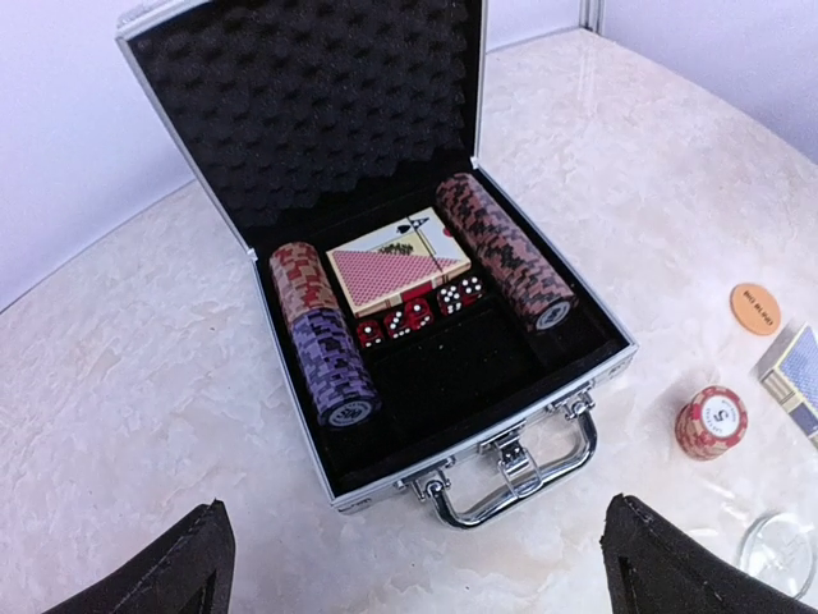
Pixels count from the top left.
> Left or right of the claw is the card deck at pixel (394, 262)?
Left
> In this picture, how far from the camera is the card deck at pixel (394, 262)? Answer in mm.
325 millimetres
